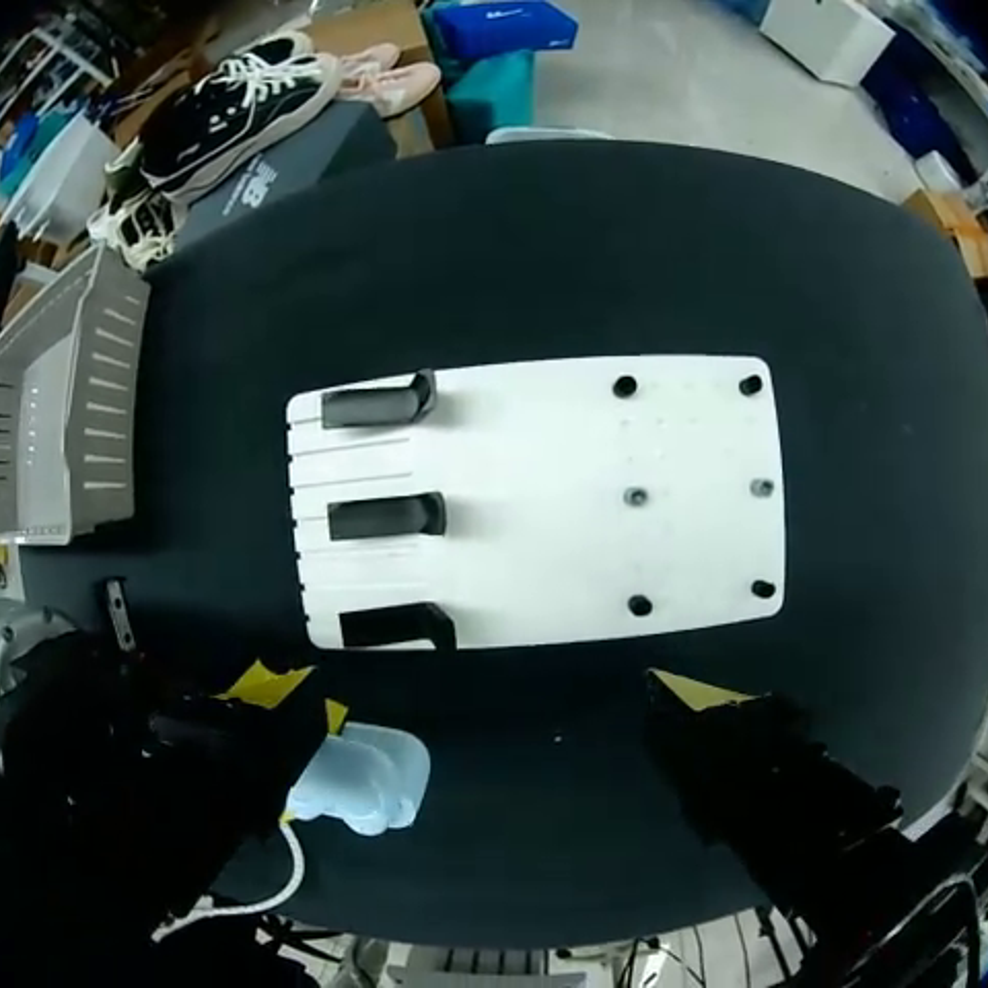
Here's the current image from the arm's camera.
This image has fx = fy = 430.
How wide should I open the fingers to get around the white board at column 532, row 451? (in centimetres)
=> Roughly 15.9 centimetres.
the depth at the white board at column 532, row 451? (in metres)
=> Roughly 0.233 metres.
